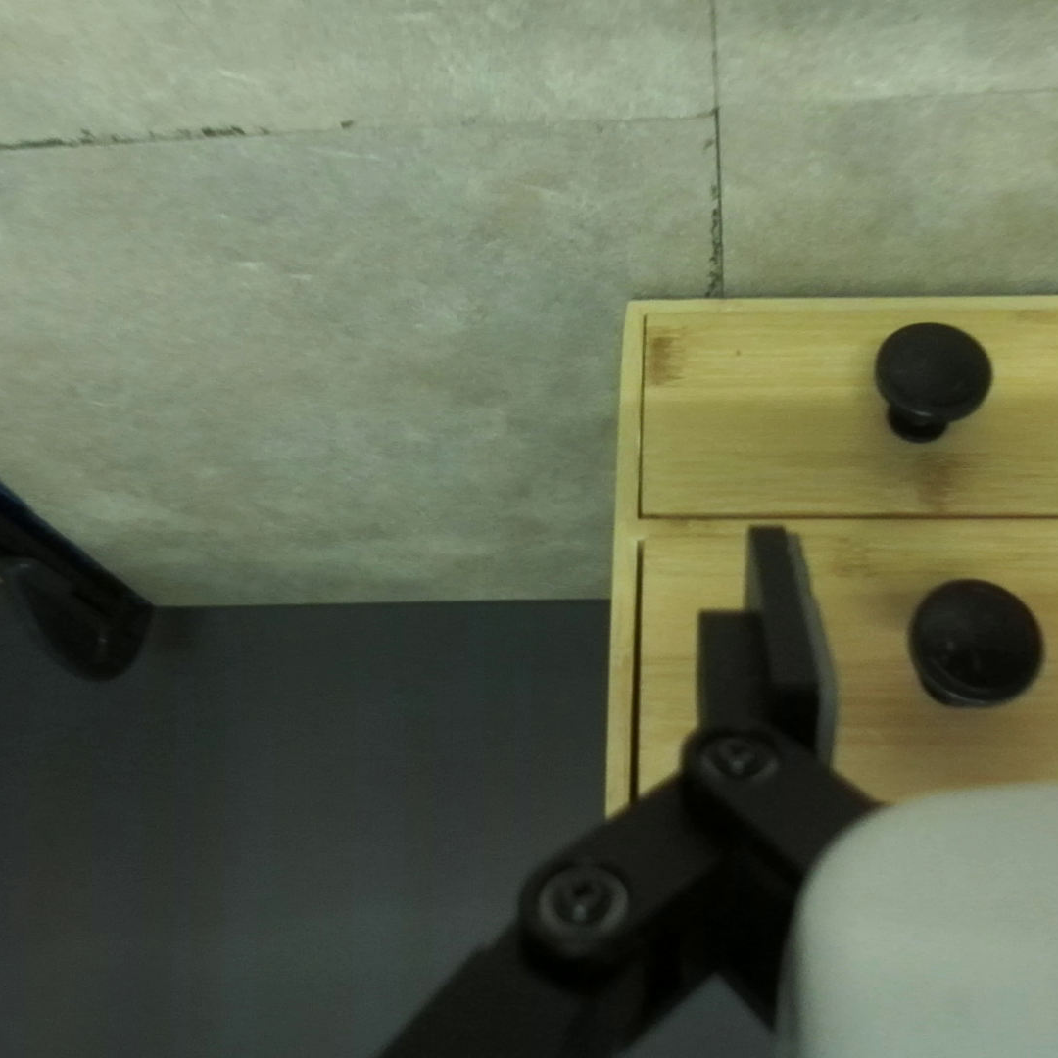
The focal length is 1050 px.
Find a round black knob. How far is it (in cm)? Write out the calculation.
Location: (934, 372)
Edge pixels: (880, 395), (990, 360)
Apparent size = sqrt((990 - 880)^2 + (395 - 360)^2) = 115 px
True size ≈ 2.8 cm
Distance from the camera = focal length * true size / apparent size = 1050 * 2.8 / 115 = 25.6 cm
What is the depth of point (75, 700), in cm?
55.5
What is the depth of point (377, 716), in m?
0.54
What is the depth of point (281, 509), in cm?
45.4
